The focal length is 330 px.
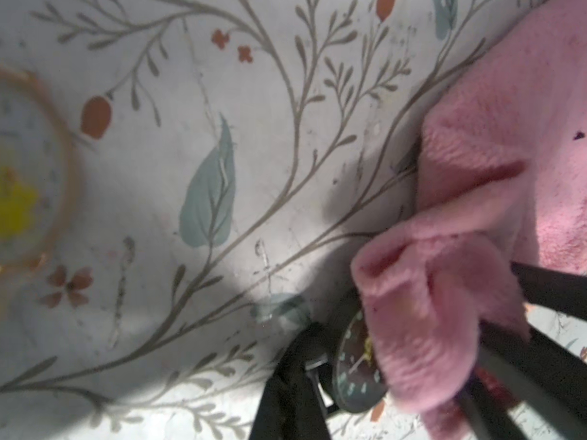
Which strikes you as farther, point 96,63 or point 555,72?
point 555,72

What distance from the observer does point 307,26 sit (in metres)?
0.086

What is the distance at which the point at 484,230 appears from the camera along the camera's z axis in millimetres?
108

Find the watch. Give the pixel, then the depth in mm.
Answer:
[360,401], 117 mm

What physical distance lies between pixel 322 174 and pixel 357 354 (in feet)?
0.190

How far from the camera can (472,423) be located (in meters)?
0.110

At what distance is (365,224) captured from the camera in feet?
0.382

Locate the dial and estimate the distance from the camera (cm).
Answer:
(348, 366), 11.1 cm

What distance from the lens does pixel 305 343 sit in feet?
0.370

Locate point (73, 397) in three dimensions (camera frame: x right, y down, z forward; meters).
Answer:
(-0.057, 0.043, 0.084)

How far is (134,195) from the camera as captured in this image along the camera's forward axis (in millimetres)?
78

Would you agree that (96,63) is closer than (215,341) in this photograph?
Yes

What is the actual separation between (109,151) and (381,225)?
89 millimetres

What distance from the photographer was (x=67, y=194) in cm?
6.8

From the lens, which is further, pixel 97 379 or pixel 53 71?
pixel 97 379

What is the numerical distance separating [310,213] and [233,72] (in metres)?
0.045

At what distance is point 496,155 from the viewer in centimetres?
10.7

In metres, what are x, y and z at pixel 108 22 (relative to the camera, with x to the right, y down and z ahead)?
(-0.039, -0.039, 0.066)

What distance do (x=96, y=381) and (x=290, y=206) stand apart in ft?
0.224
